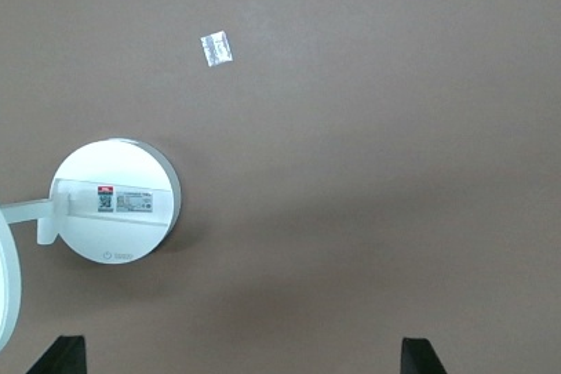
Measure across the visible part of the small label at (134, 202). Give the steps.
Physical size ≈ 3.2 cm
Edge pixels: (117, 202), (152, 202)
Apparent size = 152 − 117 = 35 px
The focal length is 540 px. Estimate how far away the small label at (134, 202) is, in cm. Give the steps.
Depth = focal length × physical size / apparent size = 540 × 3.2 / 35 = 49.4 cm
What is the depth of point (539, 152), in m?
0.53
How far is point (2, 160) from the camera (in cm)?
53.3
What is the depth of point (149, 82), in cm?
52.7
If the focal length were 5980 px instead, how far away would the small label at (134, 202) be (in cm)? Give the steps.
Depth = focal length × physical size / apparent size = 5980 × 3.2 / 35 = 546.7 cm
